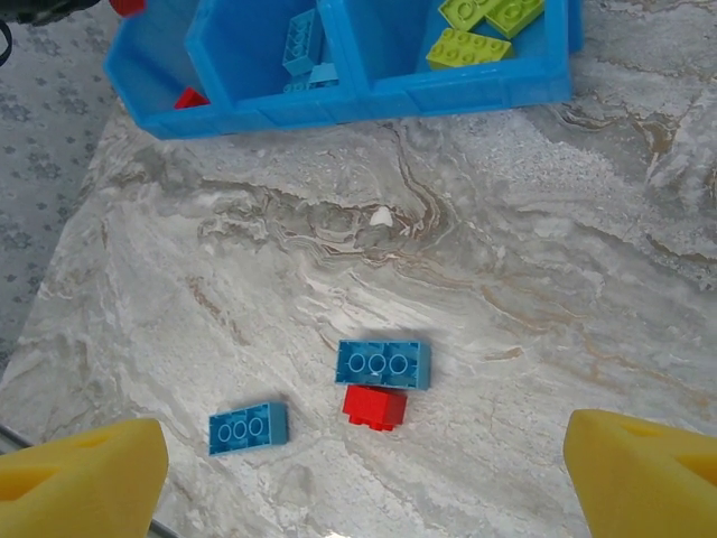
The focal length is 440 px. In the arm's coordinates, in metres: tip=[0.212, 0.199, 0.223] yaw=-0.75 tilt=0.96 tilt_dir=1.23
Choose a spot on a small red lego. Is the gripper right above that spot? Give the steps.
Small red lego: pixel (375, 407)
Where the gripper would land: (536, 449)
Gap right in the picture ≈ -0.090 m
Gap up in the picture ≈ 0.027 m
Picture right, in the arm's axes = (cos(yaw), sin(yaw)) = (cos(-0.75), sin(-0.75)) = (0.732, -0.682)
Picture up, in the arm's axes = (-sin(yaw), cos(yaw)) = (0.682, 0.732)
Move = gap right · picture right + gap up · picture up = -0.090 · (0.732, -0.682) + 0.027 · (0.682, 0.732) = (-0.047, 0.081) m
Goal = tip + move = (0.212, 0.199) + (-0.047, 0.081) = (0.165, 0.280) m
Length of the move = √((-0.047)² + 0.081²) = 0.094 m
Lined up (within 0.02 m)? 0.094 ≥ 0.02, so no
